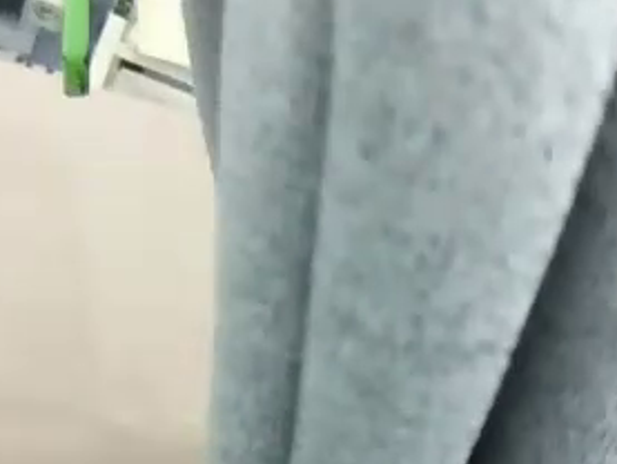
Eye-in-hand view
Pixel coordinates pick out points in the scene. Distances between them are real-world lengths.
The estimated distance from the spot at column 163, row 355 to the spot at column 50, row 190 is 0.20m.
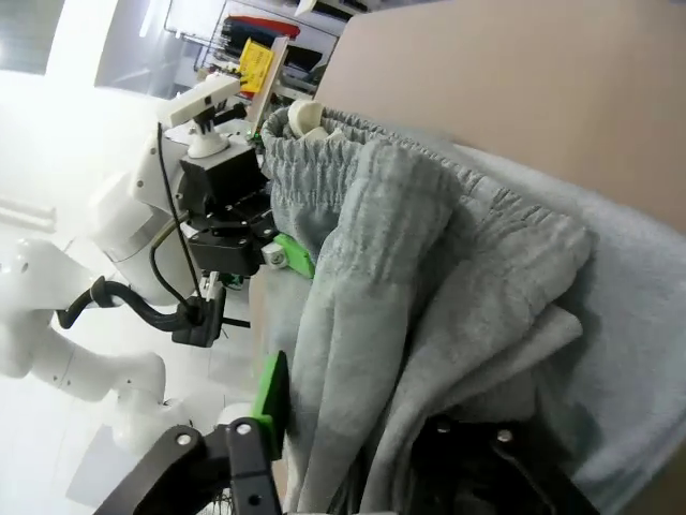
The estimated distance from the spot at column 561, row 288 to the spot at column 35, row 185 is 4.72m.
